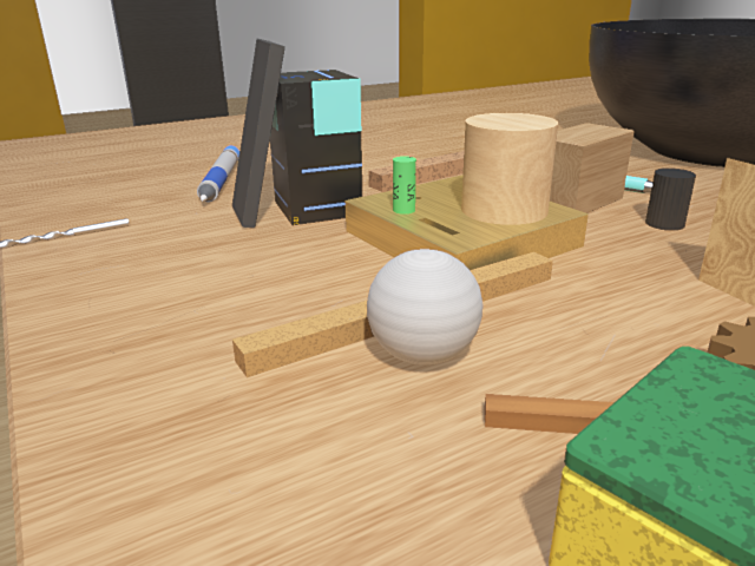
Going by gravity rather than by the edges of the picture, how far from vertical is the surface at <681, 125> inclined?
38 degrees

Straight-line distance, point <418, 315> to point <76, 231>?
24.5 centimeters

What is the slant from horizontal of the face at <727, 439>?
0 degrees

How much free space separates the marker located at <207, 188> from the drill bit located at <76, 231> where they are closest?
4.7 centimeters

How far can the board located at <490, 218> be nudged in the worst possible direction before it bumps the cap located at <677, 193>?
5.6 centimeters

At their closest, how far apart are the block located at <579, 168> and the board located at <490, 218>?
2.6 centimeters

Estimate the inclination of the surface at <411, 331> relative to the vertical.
3 degrees

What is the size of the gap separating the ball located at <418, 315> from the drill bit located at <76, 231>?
20.3 centimeters

